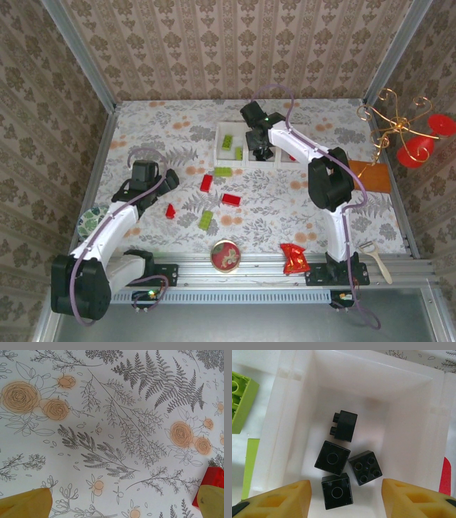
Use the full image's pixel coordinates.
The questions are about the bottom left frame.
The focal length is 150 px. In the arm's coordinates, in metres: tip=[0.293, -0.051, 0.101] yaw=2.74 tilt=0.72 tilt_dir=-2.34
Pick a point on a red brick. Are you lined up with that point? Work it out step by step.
Red brick: pixel (215, 479)
Going straight down, the gripper lands at: (102, 484)
Error right in the picture ~ 0.152 m
Error up in the picture ~ 0.001 m
Picture right, in the arm's axes = (cos(yaw), sin(yaw)) = (cos(2.74), sin(2.74)) = (-0.920, 0.391)
Picture up, in the arm's axes = (-sin(yaw), cos(yaw)) = (-0.391, -0.920)
Move = error right * picture right + error up * picture up = 0.152 * (-0.920, 0.391) + 0.001 * (-0.391, -0.920) = (-0.140, 0.059) m
Target = tip + move = (0.293, -0.051) + (-0.140, 0.059) = (0.153, 0.008) m
Length of the move = sqrt((-0.140)**2 + 0.059**2) = 0.152 m
Lined up (within 0.02 m)? 0.152 >= 0.02, so no
